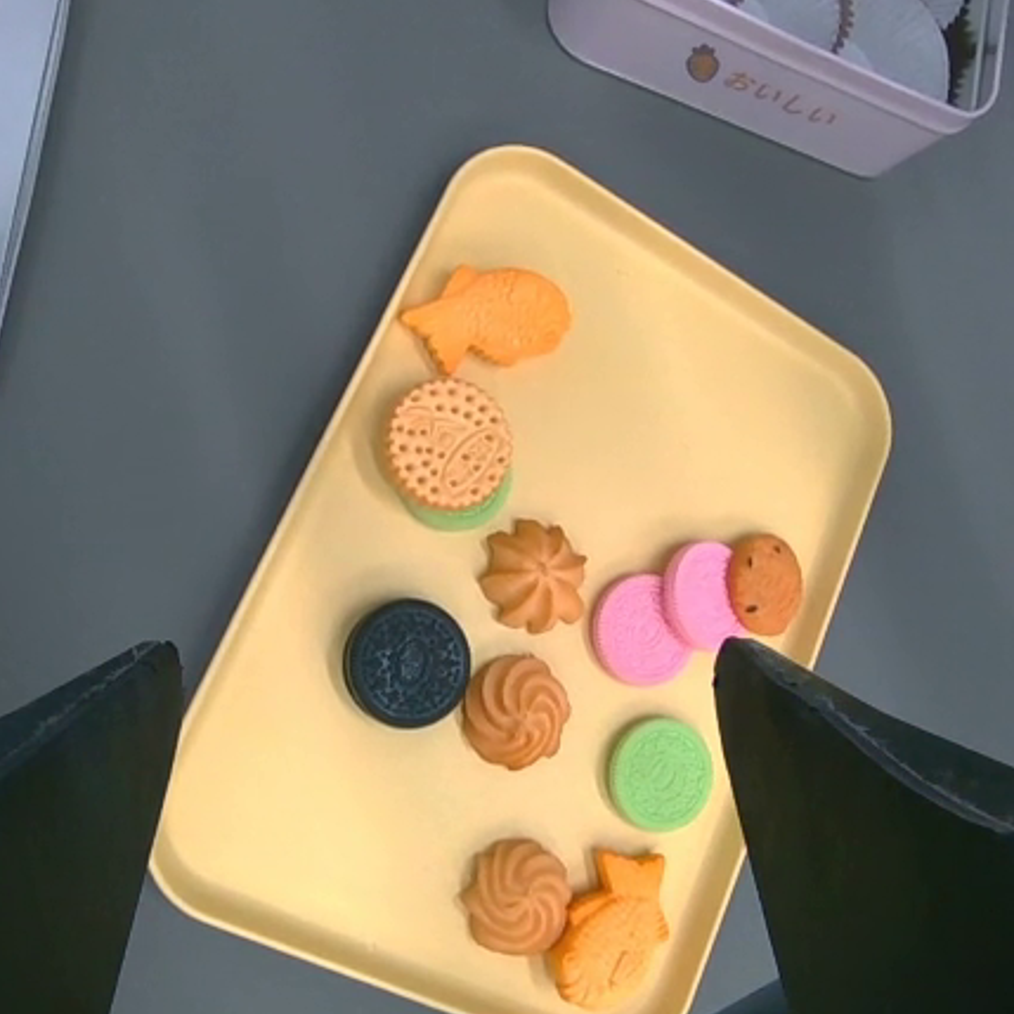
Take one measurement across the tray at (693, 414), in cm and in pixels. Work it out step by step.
Physical span ≈ 30.5 cm
Opposite edges: (391, 988), (670, 235)
Span in pixels = sqrt((670 - 391)^2 + (988 - 235)^2) = 803 px
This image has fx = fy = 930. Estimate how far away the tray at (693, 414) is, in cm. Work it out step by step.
Depth = focal length * physical span / span in pixels = 930 * 30.5 / 803 = 35.3 cm
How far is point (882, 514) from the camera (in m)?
0.409
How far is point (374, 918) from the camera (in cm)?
32.6
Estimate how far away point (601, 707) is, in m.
0.358
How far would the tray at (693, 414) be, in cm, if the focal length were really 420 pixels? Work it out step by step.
Depth = focal length * physical span / span in pixels = 420 * 30.5 / 803 = 16.0 cm
